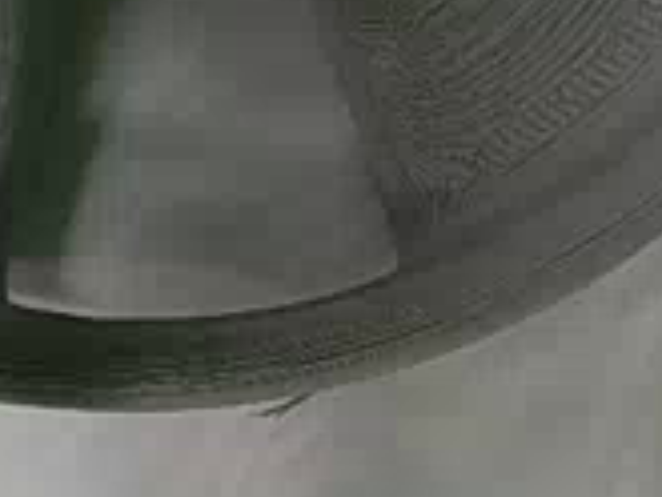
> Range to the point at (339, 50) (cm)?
17.9
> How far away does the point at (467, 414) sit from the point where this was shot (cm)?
18.7
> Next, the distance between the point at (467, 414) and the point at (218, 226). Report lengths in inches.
2.6
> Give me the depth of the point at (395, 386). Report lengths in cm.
18.9
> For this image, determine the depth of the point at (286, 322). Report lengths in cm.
15.0
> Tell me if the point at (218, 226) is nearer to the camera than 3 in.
No
